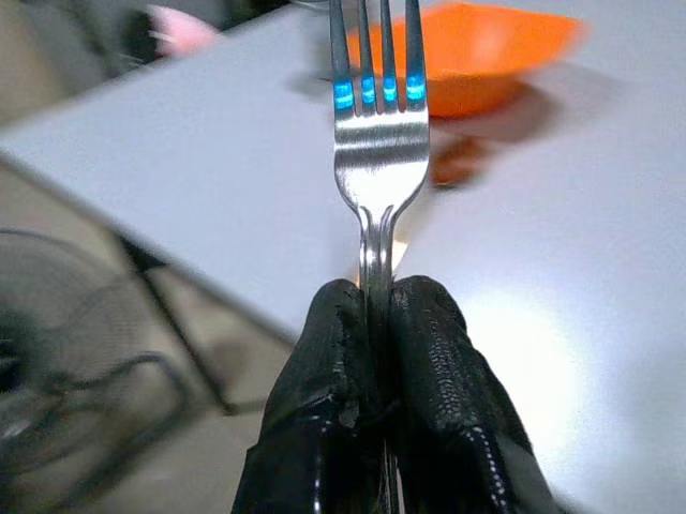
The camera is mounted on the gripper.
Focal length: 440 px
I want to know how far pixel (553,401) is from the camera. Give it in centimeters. about 18.8 centimeters
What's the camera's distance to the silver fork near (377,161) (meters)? about 0.113 meters
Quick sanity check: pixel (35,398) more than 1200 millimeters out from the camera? nope
